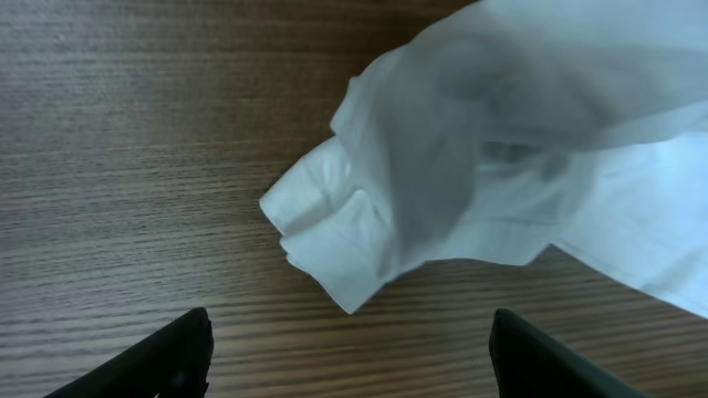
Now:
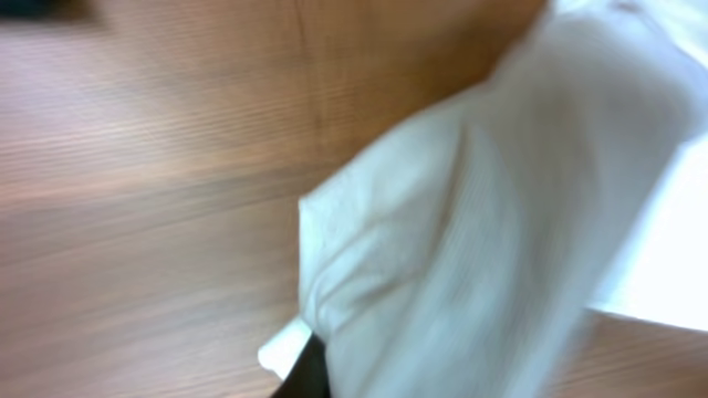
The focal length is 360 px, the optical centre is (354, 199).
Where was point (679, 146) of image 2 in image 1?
out of view
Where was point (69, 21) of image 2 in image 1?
out of view
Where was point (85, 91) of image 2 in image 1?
out of view
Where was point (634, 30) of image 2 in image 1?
out of view
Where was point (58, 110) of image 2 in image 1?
out of view
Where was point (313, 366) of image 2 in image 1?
on the gripper
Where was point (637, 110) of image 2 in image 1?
out of view
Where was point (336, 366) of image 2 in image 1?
on the gripper
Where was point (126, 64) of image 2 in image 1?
out of view
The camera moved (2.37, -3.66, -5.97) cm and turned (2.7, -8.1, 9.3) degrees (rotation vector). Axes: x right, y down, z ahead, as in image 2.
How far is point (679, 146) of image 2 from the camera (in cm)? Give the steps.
In image 1: out of view, so can't triangulate
Depth by eye ≈ 21.6 cm
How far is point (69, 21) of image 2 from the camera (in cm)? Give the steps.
In image 1: out of view, so can't triangulate
Depth by eye ≈ 16.1 cm
